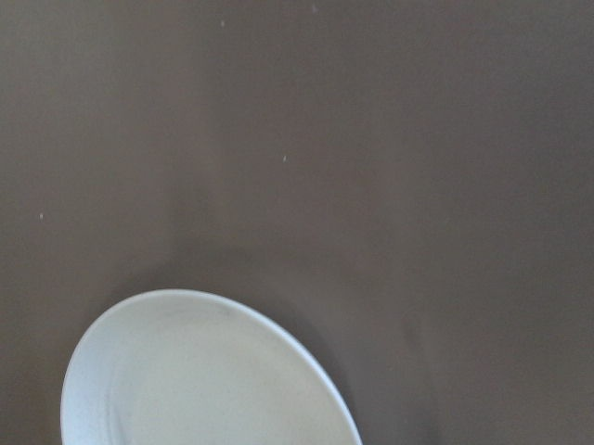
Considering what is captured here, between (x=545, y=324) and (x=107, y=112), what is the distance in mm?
265

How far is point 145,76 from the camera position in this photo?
0.828ft

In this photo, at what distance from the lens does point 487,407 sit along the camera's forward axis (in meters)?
0.203

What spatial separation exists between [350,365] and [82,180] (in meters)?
0.202

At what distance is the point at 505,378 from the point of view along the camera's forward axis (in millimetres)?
199

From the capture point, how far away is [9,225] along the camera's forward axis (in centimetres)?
30.5

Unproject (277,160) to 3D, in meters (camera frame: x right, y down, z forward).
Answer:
(-0.011, -0.032, 0.228)

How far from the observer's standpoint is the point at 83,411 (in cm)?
26.8

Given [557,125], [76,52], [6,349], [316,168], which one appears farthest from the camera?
[6,349]

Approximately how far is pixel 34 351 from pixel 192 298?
0.535 feet

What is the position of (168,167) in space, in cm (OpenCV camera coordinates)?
(-7.6, -3.2, 25.3)

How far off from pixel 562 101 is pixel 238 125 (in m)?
0.154

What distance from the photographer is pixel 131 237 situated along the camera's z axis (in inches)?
10.53

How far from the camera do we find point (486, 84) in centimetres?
19.0

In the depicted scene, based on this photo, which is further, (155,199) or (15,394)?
(15,394)

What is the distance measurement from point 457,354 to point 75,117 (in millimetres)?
263

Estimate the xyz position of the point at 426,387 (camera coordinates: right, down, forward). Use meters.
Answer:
(0.063, 0.083, 0.212)

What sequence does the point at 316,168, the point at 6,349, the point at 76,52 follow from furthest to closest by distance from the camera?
the point at 6,349 → the point at 76,52 → the point at 316,168

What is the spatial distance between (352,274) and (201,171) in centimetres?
10.3

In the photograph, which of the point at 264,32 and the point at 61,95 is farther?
the point at 61,95

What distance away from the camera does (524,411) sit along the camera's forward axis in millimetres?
197

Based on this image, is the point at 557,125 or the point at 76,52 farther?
the point at 76,52

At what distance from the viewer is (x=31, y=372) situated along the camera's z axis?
312 millimetres
